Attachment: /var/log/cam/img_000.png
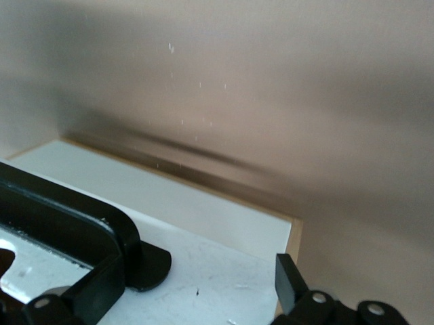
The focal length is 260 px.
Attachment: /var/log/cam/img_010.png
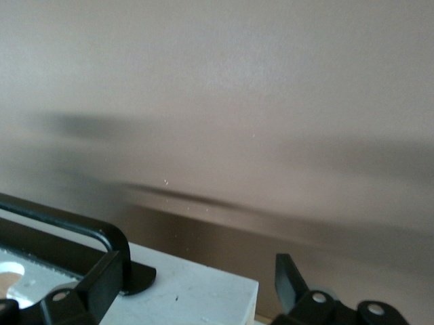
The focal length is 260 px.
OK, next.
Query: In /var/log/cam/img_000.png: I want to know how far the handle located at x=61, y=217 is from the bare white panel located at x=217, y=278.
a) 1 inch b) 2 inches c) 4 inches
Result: c
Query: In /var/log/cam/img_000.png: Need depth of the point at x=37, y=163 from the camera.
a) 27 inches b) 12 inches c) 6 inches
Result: b
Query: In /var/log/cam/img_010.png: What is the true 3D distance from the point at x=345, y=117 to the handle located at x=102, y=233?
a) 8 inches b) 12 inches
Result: a
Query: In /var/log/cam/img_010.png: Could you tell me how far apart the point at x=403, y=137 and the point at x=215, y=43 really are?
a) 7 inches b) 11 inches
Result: a
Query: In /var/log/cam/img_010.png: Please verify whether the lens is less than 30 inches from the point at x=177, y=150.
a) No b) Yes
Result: b
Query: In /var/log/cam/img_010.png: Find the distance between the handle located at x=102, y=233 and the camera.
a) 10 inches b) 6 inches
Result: b
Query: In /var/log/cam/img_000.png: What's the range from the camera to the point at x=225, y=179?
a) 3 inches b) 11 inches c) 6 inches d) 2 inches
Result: b
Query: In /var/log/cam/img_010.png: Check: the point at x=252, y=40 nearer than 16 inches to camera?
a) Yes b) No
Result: a
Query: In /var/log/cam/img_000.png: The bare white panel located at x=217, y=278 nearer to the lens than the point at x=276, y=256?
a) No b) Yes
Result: a
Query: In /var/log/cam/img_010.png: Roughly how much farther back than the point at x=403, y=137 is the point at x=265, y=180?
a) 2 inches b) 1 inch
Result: a
